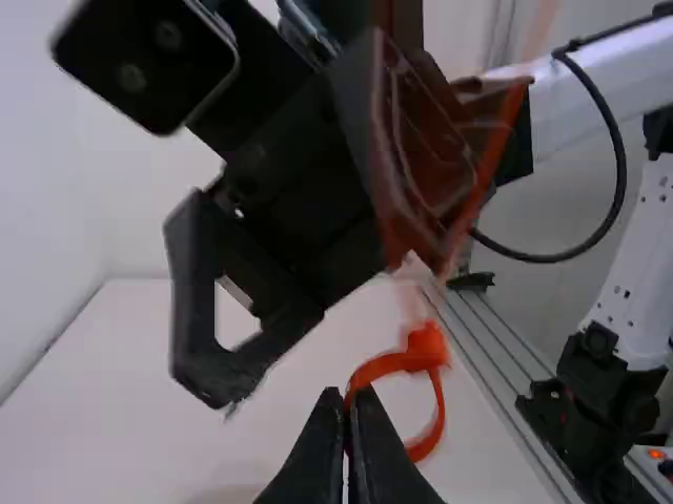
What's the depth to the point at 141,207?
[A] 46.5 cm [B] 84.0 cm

B

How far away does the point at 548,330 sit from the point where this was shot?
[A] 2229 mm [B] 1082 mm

B

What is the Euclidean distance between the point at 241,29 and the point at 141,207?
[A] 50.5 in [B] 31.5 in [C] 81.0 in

B

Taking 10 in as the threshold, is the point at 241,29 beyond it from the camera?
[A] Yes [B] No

B

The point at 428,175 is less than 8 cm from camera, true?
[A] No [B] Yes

A

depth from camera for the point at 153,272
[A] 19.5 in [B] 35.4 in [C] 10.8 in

B

